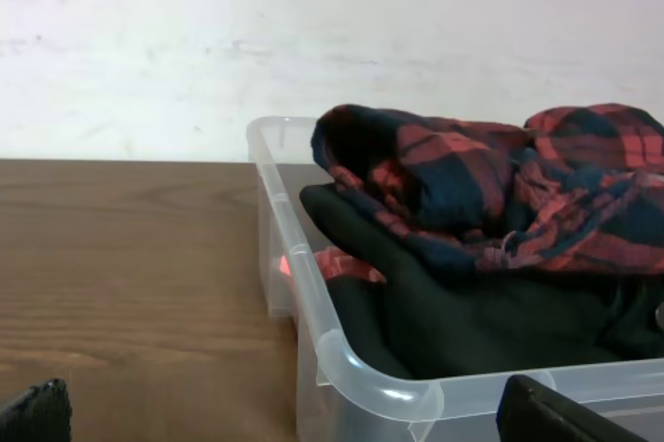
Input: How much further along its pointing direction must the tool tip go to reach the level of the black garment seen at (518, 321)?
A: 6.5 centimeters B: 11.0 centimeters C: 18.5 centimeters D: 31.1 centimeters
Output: B: 11.0 centimeters
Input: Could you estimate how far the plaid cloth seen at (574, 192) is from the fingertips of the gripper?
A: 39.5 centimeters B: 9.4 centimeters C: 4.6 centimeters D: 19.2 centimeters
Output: D: 19.2 centimeters
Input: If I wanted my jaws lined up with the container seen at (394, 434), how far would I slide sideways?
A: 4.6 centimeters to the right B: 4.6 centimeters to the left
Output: A: 4.6 centimeters to the right
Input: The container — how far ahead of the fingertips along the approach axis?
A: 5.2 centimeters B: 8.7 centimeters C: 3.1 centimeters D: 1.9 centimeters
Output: A: 5.2 centimeters
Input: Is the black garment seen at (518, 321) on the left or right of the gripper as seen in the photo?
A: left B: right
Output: B: right
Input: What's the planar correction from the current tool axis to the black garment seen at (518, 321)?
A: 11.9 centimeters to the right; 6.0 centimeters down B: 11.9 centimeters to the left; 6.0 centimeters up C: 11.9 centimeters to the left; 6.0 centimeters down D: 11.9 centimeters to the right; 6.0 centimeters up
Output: A: 11.9 centimeters to the right; 6.0 centimeters down
